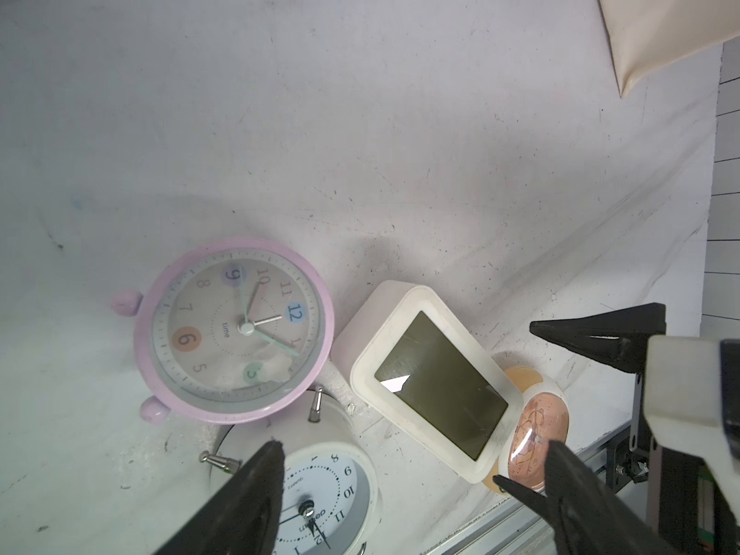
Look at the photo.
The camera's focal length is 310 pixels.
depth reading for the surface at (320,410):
18cm.
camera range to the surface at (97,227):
16cm.
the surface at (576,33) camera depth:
29cm.
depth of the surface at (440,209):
24cm.
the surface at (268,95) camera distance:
18cm.
